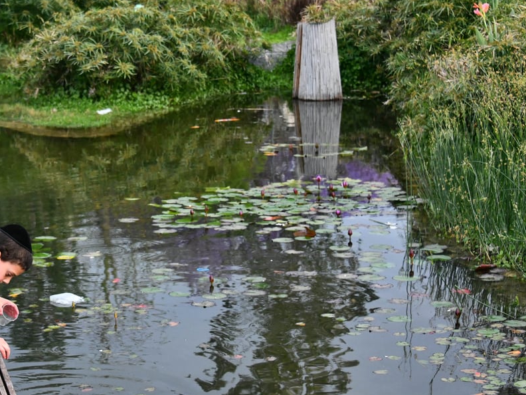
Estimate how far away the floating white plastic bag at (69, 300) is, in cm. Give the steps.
Edges: (49, 299), (84, 300)
Real span: about 22.1 cm
Span in pixels = sqrt((84 - 49)^2 + (300 - 299)^2) = 35 px
Focal length: about 970 px
Distance = focal length * real span / span in pixels = 970 * 22.1 / 35 = 612.5 cm
